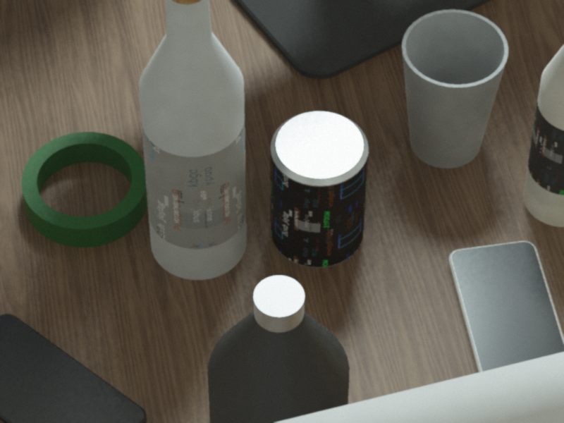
Work out how far the phone at (x=505, y=304) is from the camera's viewpoint. 1.56 m
Work out how far the cup at (x=453, y=60) is from the camera's viewpoint. 1.65 m
Work out how far the can at (x=318, y=188) is from the camera's viewpoint. 1.51 m
Work out how far the spot at (x=364, y=28) is from the camera's viewpoint. 1.74 m
Work out how far the spot at (x=522, y=197) is from the camera's viewpoint. 1.64 m
Work out how far the spot at (x=460, y=363) is from the camera's viewpoint. 1.54 m
Farther one, the spot at (x=531, y=300) or the spot at (x=490, y=407)? the spot at (x=531, y=300)
How far away does the spot at (x=487, y=290) sit from the point where this was shot? 1.57 m
